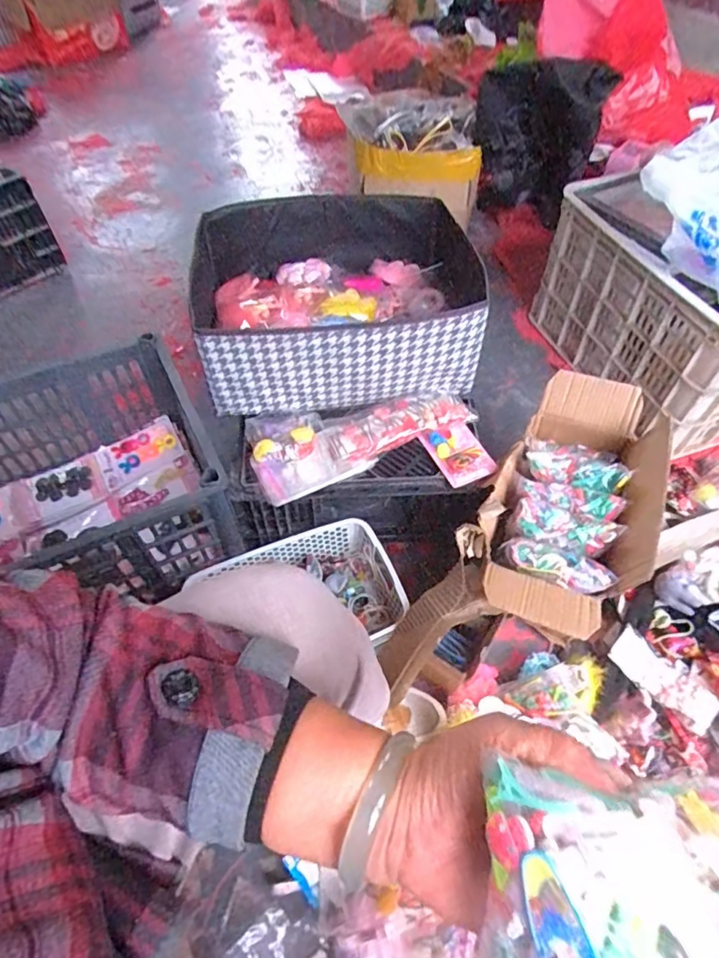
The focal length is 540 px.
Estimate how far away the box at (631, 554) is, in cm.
74.8
